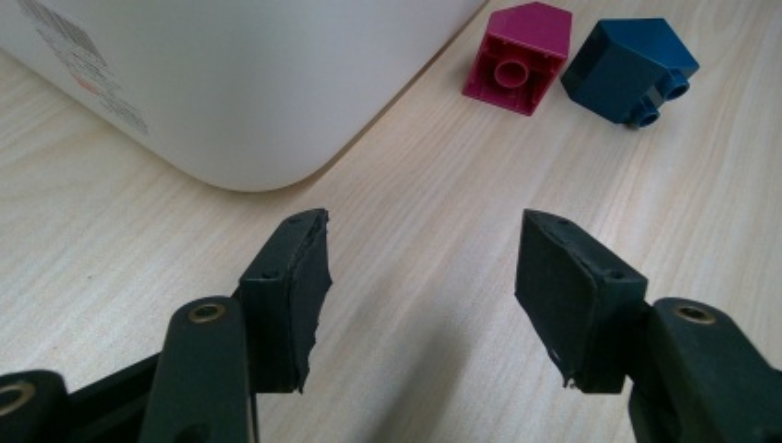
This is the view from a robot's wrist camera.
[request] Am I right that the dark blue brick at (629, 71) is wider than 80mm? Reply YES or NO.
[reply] NO
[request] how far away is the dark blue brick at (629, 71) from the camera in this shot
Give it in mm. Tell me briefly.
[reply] The depth is 161mm.
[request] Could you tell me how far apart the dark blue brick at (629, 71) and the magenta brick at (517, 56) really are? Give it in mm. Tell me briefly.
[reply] Looks like 49mm.
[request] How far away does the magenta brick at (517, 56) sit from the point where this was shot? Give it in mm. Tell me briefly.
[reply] Approximately 152mm.
